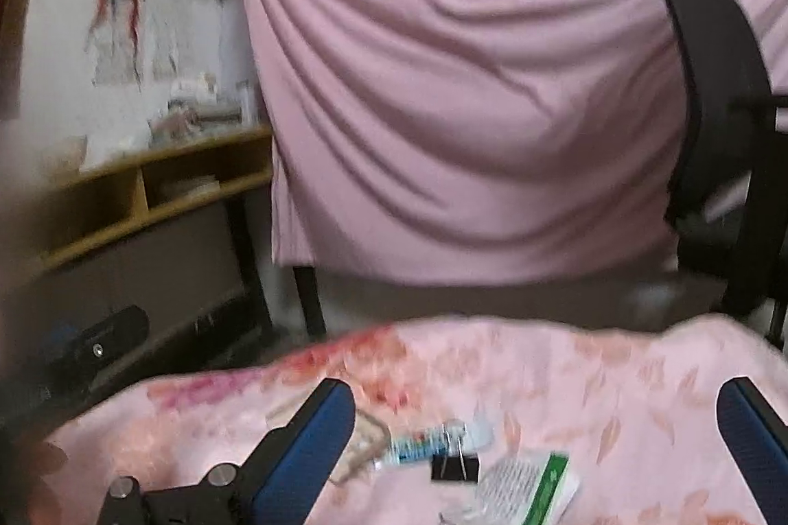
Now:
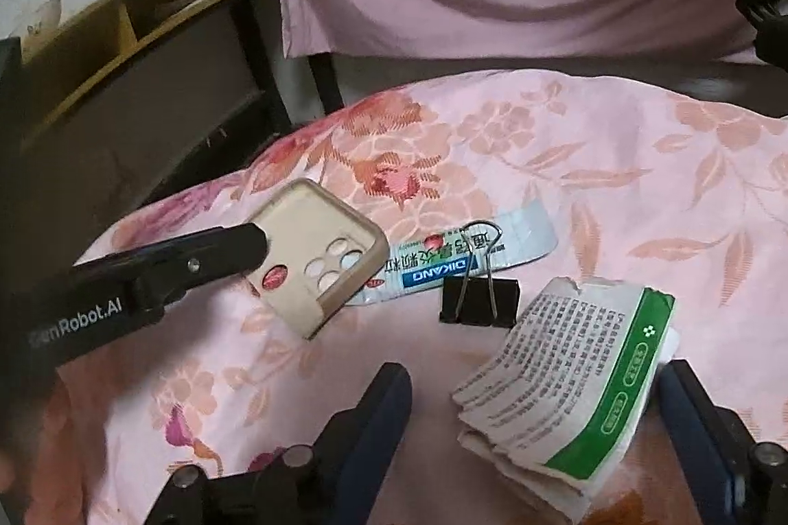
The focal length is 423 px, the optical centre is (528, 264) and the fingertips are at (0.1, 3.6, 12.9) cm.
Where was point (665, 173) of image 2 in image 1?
[564, 387]
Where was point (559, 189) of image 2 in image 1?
[497, 403]
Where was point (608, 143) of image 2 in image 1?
[529, 371]
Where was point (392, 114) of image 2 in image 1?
[387, 349]
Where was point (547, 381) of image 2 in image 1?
[494, 504]
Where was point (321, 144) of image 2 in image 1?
[337, 363]
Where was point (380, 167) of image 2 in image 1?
[380, 385]
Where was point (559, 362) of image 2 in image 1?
[503, 495]
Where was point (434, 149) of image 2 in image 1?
[416, 376]
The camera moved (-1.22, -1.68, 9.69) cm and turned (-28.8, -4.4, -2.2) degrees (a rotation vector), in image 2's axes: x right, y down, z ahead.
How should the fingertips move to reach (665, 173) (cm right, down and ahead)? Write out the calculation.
In image 1: (564, 387)
Lens distortion: too large to triangulate
Depth by eye ≈ 15.7 cm
Right of the camera ≈ 5.4 cm
Down from the camera ≈ -3.6 cm
Offset = (right, down, depth) - fingertips = (5.4, -3.6, 15.7) - (0.1, 3.6, 12.9) = (5.3, -7.2, 2.8) cm
Would the fingertips close on that exact spot? no
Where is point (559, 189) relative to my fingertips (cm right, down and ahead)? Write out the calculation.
In image 1: (497, 403)
Lens distortion: too large to triangulate
Depth by eye ≈ 16.2 cm
Right of the camera = (x - centre x) · depth / focal length = (559 - 528) · 16.2 / 423 = 1.2 cm
Down from the camera = (y - centre y) · depth / focal length = (189 - 264) · 16.2 / 423 = -2.9 cm
Offset = (right, down, depth) - fingertips = (1.2, -2.9, 16.2) - (0.1, 3.6, 12.9) = (1.1, -6.5, 3.3) cm
Would the fingertips close on that exact spot? no
